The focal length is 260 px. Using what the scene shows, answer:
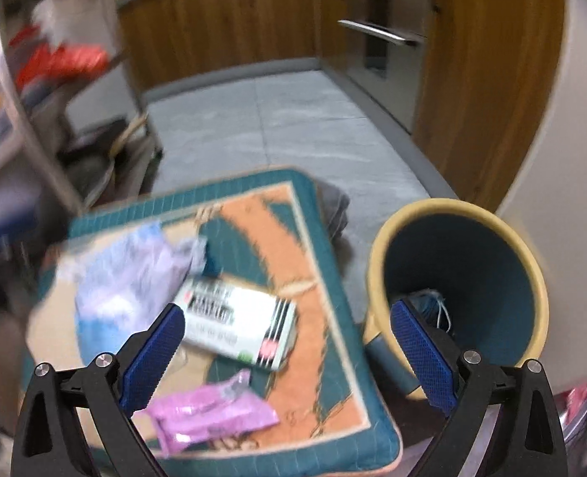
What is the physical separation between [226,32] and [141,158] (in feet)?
3.36

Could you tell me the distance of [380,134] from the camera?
89.1 centimetres

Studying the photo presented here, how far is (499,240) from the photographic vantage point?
0.28 metres

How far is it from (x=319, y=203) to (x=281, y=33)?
4.615 ft

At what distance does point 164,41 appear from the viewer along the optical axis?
1.05 metres

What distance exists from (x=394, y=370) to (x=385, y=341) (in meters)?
0.03

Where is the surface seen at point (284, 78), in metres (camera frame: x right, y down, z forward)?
(-0.051, -0.959, 1.342)

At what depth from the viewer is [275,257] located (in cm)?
31.0

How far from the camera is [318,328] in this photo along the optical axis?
252 millimetres

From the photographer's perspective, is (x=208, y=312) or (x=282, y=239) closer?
(x=208, y=312)

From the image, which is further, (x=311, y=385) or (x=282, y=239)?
(x=282, y=239)

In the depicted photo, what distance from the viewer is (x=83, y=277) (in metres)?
0.25

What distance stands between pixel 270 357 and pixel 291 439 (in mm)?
86

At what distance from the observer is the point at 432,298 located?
16.31 inches

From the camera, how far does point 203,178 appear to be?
786 mm

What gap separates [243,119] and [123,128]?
0.52 m

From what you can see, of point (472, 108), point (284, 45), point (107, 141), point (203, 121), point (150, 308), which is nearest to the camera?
point (150, 308)

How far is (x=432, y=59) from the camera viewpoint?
0.46 metres

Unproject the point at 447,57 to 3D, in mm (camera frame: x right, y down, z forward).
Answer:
(357, -413, 404)

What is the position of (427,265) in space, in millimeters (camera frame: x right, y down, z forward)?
(222, 46, 388)

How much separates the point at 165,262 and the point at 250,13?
153.2cm

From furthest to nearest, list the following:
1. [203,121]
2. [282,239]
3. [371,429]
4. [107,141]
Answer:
1. [203,121]
2. [107,141]
3. [282,239]
4. [371,429]

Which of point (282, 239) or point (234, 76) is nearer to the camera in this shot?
point (282, 239)
